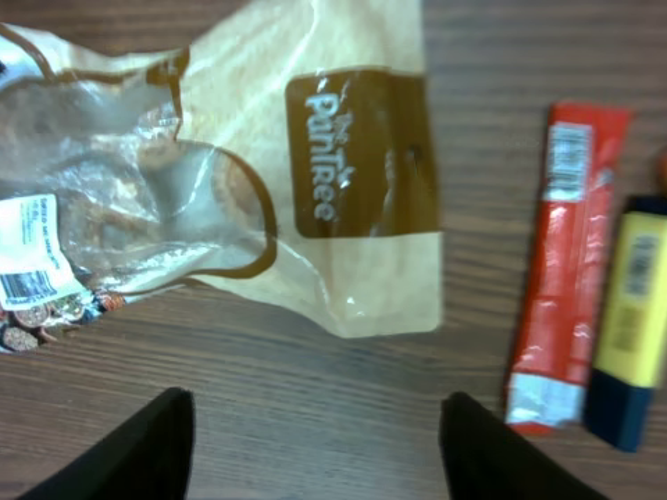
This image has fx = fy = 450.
From the camera's view, if the gripper moved a little leftward, would the space between it and the red packet near (x=589, y=127) get larger or smaller?
Larger
To bring the red packet near (x=589, y=127) and the gripper together by moving only the red packet near (x=589, y=127), which way should it go in the camera view: right or left?
Left
Where would you grab the snack bag near (x=216, y=161), its right or left side, to pull it out toward the nearest side edge of the image?
Left
